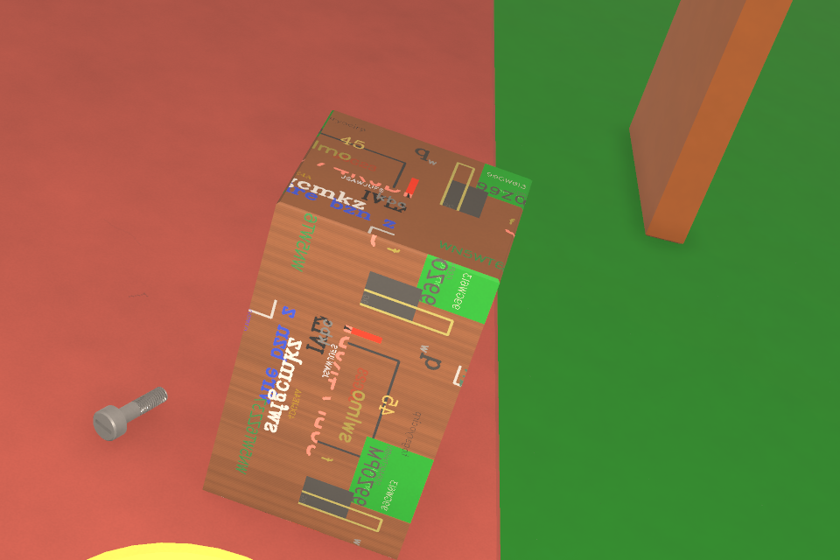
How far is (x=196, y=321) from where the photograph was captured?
60.0 cm

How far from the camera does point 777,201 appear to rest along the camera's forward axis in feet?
8.618

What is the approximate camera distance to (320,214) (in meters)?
0.460

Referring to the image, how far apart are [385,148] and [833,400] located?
180.7cm

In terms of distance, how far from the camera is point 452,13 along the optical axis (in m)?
0.885

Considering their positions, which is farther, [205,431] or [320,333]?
[205,431]

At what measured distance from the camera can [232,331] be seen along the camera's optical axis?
601 millimetres

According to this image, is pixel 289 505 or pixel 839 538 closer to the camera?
pixel 289 505

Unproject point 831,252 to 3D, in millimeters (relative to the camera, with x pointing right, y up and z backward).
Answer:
(676, 45, -2536)

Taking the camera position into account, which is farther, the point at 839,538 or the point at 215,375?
the point at 839,538

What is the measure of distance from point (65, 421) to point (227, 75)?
269 millimetres

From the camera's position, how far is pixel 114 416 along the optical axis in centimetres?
53.0

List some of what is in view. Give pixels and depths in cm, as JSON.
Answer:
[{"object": "bolt", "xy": [118, 418], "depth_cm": 53.0}]

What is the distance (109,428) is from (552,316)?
5.475ft

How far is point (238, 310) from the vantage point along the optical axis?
61.3 cm

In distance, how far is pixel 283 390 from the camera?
0.497 m

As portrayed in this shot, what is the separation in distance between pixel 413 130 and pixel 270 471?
28.8 centimetres

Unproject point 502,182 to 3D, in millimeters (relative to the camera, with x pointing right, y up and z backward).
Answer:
(27, 32, -504)
